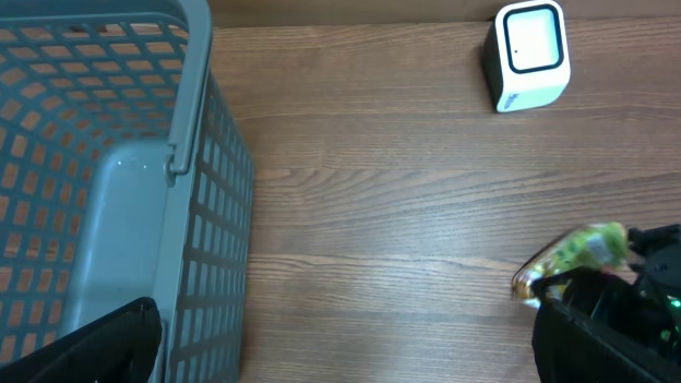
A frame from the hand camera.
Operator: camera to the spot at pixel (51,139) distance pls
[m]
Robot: 0.432
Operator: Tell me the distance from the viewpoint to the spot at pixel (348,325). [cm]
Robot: 45.4
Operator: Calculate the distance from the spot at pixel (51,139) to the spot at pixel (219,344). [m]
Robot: 0.330
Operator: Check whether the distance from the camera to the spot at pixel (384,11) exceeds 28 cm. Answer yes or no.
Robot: yes
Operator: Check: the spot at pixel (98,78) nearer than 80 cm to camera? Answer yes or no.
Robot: yes
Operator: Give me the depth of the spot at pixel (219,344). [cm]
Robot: 34.8
